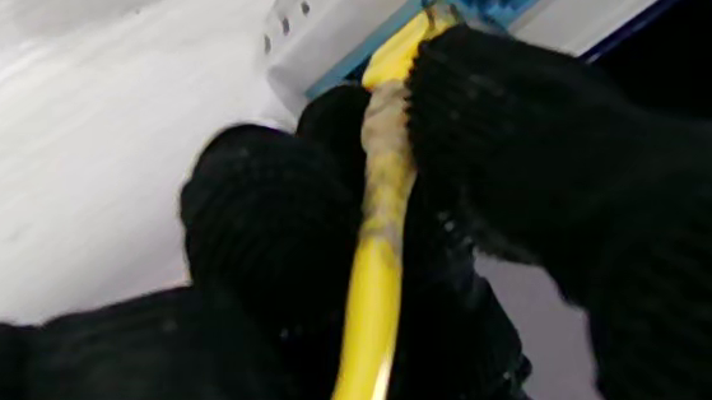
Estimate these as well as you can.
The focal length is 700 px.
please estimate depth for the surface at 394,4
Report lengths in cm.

13.7

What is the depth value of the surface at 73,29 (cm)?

17.1

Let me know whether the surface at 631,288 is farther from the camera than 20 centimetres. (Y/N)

N

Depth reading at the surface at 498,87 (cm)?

9.0

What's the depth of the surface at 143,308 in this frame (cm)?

8.3

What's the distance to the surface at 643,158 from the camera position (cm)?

7.2

